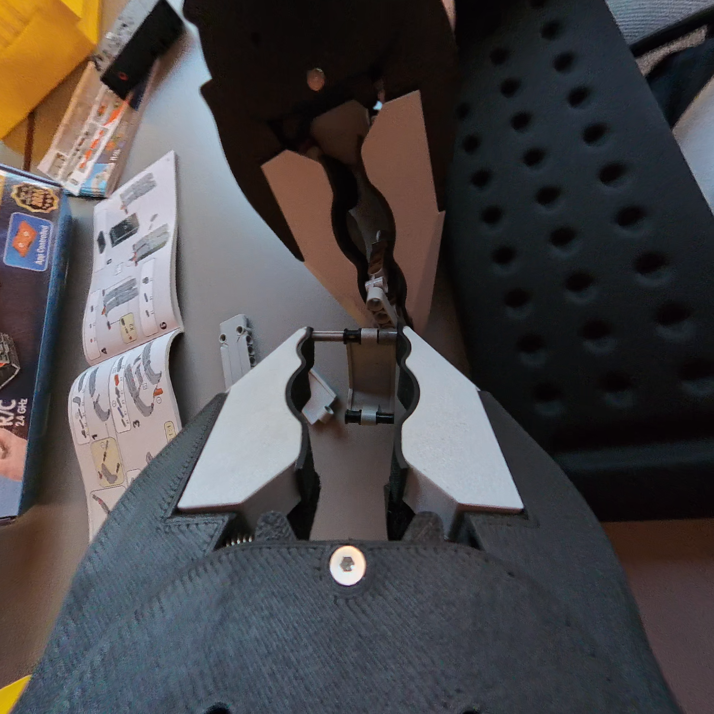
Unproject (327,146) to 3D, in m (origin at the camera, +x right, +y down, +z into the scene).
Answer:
(-0.013, -0.092, 0.130)

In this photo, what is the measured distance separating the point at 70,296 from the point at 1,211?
0.280 ft

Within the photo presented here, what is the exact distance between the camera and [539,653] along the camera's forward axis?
0.135 ft

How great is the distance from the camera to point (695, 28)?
22.6 cm

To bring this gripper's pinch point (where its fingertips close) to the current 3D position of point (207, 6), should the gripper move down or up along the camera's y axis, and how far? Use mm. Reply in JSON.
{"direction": "up", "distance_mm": 102}

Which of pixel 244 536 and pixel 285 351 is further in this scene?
pixel 285 351

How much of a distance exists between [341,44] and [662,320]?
15.1 centimetres

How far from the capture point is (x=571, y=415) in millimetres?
119

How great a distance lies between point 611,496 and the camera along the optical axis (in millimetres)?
112

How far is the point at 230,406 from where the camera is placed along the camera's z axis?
0.290 ft

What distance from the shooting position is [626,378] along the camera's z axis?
115mm

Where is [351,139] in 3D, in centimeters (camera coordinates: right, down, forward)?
(-0.2, -9.3, 12.9)

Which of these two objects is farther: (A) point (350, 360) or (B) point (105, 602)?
(A) point (350, 360)

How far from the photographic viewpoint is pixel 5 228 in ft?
0.897

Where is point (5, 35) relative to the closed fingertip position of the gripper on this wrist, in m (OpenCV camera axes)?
(-0.424, -0.374, 0.209)

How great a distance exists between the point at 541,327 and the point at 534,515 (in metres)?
0.091

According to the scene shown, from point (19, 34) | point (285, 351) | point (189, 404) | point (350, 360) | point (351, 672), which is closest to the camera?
point (351, 672)

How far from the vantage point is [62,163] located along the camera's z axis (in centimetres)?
36.9

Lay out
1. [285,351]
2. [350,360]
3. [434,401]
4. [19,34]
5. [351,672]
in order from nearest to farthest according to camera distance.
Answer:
1. [351,672]
2. [434,401]
3. [285,351]
4. [350,360]
5. [19,34]

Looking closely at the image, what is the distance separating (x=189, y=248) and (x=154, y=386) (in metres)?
0.121

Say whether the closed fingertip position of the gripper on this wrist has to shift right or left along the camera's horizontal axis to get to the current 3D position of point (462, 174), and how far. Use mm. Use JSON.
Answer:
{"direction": "right", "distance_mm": 54}

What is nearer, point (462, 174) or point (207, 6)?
point (207, 6)

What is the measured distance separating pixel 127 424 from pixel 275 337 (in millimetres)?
144

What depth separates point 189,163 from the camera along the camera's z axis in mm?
277

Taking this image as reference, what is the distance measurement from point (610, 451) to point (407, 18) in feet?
0.548

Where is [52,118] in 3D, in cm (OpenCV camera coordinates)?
(-42.0, -33.0, 41.4)

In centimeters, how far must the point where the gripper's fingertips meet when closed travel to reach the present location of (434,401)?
7.3
